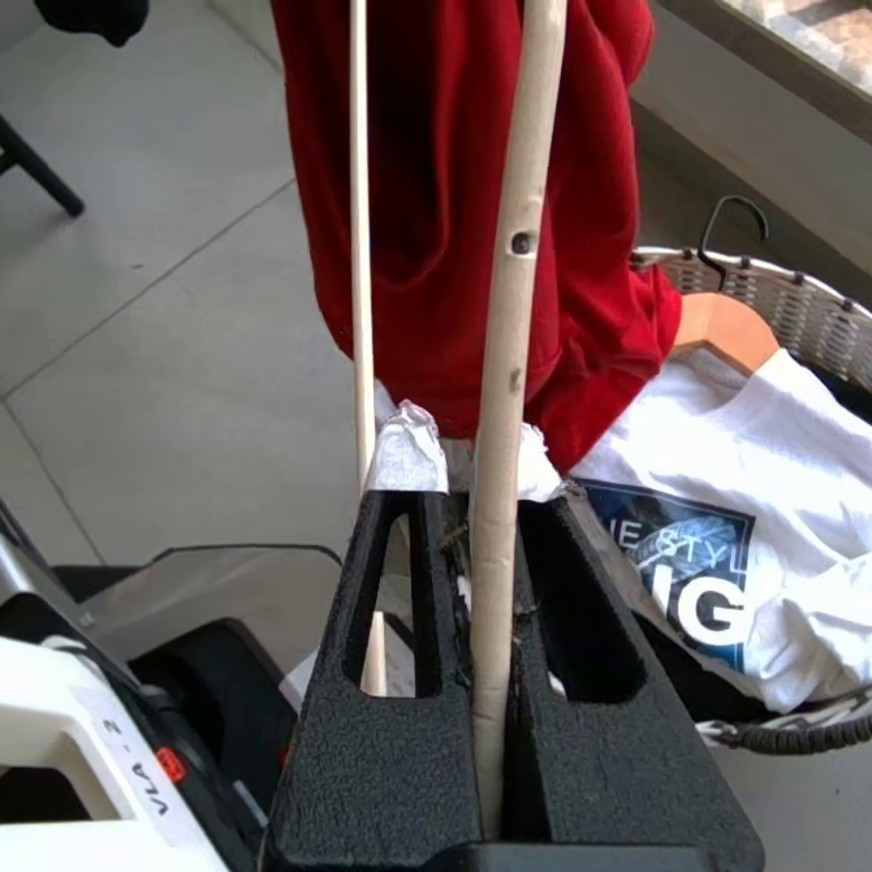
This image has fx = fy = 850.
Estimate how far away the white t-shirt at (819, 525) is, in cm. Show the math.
Actual size ~ 18.8 cm
Edges: (741, 688), (868, 426)
Size in the image = sqrt((868 - 741)**2 + (688 - 426)**2) = 291 px
Distance from the camera = focal length * actual size / size in the image = 850 * 18.8 / 291 = 54.9 cm
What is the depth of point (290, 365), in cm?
106.6
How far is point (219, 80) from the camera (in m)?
1.269
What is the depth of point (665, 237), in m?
1.019
